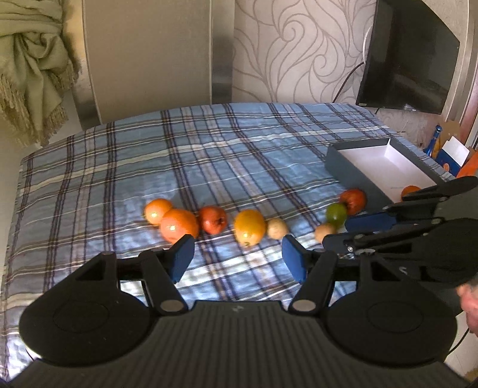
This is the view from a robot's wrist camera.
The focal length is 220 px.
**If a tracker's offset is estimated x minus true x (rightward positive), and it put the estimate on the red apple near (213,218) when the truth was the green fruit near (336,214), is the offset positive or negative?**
Negative

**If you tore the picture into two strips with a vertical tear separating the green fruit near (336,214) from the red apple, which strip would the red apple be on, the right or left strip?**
Left

